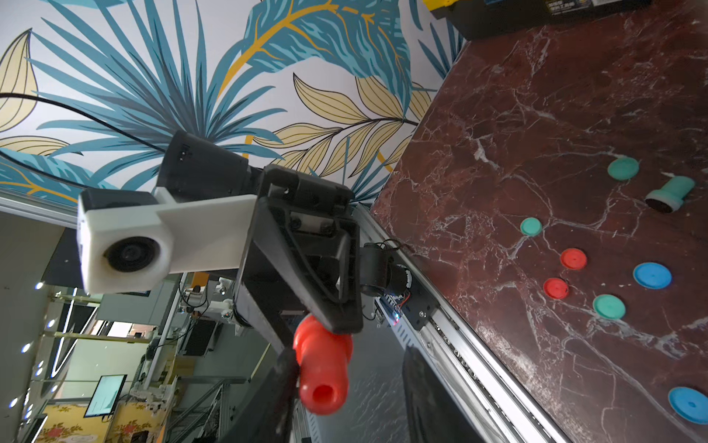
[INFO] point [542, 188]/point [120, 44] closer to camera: point [542, 188]
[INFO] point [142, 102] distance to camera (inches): 20
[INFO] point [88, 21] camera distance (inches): 17
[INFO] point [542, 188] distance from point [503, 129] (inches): 6
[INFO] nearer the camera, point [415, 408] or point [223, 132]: point [415, 408]
